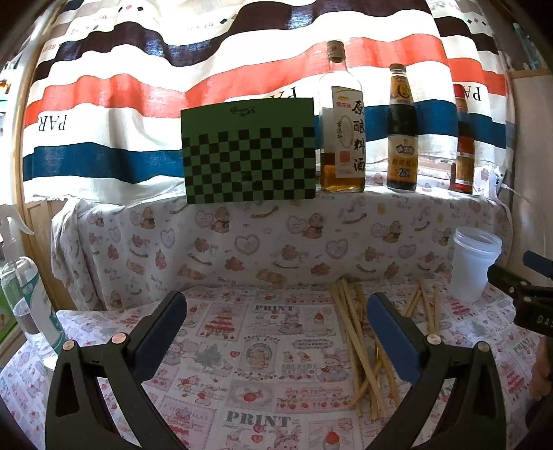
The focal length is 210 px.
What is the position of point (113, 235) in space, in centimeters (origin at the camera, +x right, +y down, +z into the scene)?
(-30.6, 0.7, 31.8)

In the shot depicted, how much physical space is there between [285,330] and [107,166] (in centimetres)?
38.4

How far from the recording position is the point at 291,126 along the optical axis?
0.779 feet

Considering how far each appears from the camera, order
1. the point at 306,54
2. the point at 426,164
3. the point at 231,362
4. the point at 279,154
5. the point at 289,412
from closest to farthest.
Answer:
1. the point at 289,412
2. the point at 231,362
3. the point at 279,154
4. the point at 306,54
5. the point at 426,164

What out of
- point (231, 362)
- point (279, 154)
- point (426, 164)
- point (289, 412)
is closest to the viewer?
point (289, 412)

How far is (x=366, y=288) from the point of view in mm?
313

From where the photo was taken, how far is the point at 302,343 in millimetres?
217

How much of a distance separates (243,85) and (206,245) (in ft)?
0.94

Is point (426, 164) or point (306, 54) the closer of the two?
point (306, 54)

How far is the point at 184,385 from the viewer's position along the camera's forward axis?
15.5 centimetres

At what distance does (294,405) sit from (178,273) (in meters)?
0.27

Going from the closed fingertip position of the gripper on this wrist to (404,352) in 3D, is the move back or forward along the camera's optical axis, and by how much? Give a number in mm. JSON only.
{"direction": "back", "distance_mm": 71}

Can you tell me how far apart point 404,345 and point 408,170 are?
33.9 centimetres

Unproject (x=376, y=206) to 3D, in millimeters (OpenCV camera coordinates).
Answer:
(152, -38, 292)

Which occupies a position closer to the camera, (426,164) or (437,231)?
(437,231)

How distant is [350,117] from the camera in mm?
265

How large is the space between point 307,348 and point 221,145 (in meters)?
0.26

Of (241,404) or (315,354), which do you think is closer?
(241,404)

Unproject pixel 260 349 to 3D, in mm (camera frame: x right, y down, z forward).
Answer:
(-17, 131, 211)

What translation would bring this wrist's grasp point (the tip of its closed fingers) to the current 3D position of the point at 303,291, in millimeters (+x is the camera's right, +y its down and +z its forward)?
(44, 59, 188)

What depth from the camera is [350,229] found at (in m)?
0.30

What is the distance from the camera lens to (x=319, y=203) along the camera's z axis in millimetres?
292

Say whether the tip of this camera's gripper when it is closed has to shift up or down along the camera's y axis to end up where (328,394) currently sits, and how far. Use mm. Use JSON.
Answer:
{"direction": "down", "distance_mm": 114}

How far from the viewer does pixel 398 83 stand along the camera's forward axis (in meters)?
0.26

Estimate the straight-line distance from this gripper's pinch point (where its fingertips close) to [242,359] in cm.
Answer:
12.6

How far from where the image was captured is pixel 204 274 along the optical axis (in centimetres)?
32.6

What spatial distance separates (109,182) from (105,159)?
45 mm
